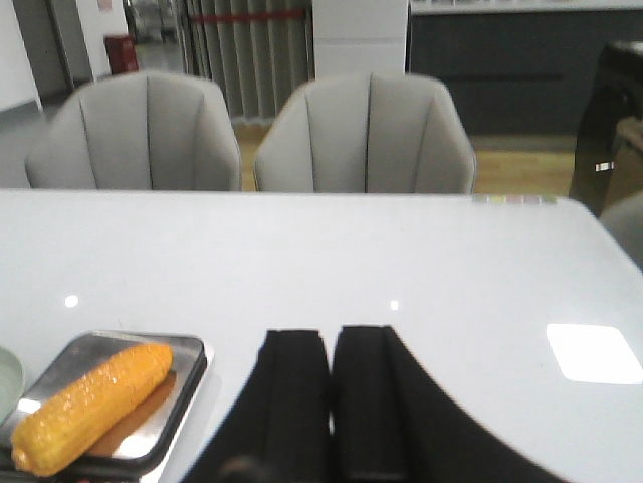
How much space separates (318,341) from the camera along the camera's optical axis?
0.11 m

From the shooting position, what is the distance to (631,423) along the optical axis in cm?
43.8

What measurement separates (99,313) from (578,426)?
20.63 inches

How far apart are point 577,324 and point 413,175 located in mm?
641

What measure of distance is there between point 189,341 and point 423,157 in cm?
78.3

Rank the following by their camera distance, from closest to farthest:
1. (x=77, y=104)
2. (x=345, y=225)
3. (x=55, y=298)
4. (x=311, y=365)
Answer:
(x=311, y=365) < (x=55, y=298) < (x=345, y=225) < (x=77, y=104)

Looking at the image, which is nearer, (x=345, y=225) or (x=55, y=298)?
(x=55, y=298)

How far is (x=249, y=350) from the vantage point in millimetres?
533

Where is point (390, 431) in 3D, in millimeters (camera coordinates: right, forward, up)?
(12, 83, -33)

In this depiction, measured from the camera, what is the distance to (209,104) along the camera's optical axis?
1.18m

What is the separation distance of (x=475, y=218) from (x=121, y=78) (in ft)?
3.06

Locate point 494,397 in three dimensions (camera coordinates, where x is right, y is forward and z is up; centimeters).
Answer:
(16.5, 46.8, -15.8)

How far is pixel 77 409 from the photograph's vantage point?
1.215 ft

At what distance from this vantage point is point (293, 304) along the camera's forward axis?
23.96 inches

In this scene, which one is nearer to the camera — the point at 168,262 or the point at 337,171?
the point at 168,262

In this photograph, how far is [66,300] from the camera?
2.073ft

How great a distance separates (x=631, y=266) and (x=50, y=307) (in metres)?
0.75

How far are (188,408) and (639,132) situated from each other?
1686mm

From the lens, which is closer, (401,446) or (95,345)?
(401,446)

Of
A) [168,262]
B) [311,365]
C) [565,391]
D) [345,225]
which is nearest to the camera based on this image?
[311,365]

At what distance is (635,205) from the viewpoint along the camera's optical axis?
749mm

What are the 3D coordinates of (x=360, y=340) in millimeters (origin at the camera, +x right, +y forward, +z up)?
(9, 111, -25)

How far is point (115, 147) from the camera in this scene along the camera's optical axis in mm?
1235
